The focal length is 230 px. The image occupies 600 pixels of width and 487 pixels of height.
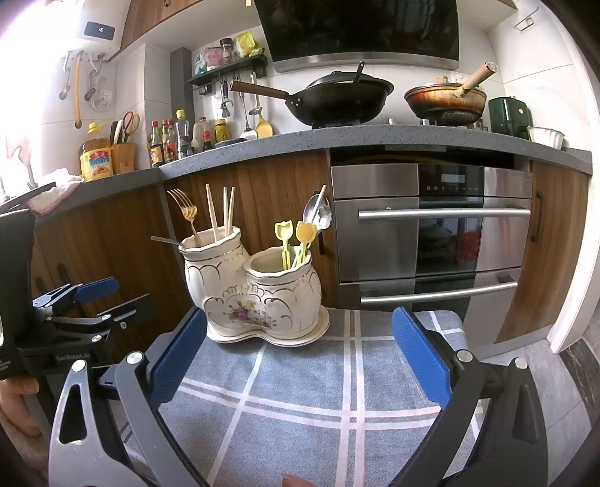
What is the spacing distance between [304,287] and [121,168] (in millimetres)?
993

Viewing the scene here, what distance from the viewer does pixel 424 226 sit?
0.487m

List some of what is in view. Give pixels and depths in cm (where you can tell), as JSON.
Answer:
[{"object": "metal spoon", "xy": [309, 208], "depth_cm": 29.0}, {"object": "frying pan", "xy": [447, 101], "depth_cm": 49.4}, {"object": "gold fork", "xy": [183, 209]}, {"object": "grey checked cloth", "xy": [318, 404], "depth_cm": 19.9}, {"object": "steel oven", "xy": [431, 232], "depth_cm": 48.8}, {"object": "white ceramic two-pot utensil holder", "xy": [254, 292], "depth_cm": 25.5}]

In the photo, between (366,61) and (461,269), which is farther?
(366,61)

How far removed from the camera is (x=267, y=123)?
960mm

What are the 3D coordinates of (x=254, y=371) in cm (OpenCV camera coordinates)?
(-5.3, 15.5, 25.2)

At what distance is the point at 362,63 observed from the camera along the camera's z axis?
43.5cm

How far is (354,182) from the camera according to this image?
19.15 inches

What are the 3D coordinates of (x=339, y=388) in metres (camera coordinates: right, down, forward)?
(0.046, 0.156, 0.215)

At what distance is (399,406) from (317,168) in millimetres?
464

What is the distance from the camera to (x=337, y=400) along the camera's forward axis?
20.0cm

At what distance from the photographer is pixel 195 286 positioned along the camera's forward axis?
256 millimetres

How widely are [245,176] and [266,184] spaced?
56 mm

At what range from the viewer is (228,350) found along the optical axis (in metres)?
0.291

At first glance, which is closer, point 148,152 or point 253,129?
point 148,152

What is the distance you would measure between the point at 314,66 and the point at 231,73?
40.0 cm

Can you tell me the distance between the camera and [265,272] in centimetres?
29.4

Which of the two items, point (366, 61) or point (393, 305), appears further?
point (366, 61)
